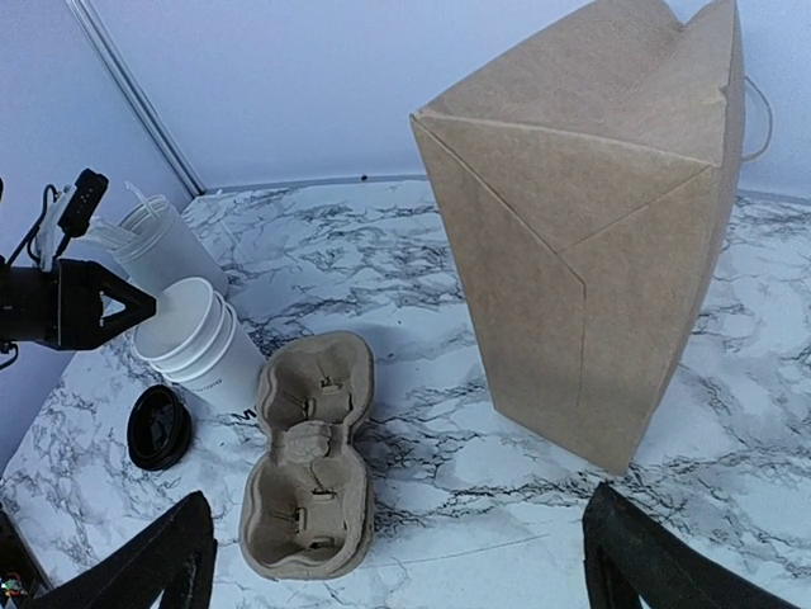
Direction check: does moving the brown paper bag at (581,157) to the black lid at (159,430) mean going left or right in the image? left
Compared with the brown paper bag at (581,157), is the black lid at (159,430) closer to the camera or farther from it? farther
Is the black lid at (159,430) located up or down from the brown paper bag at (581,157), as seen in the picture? down
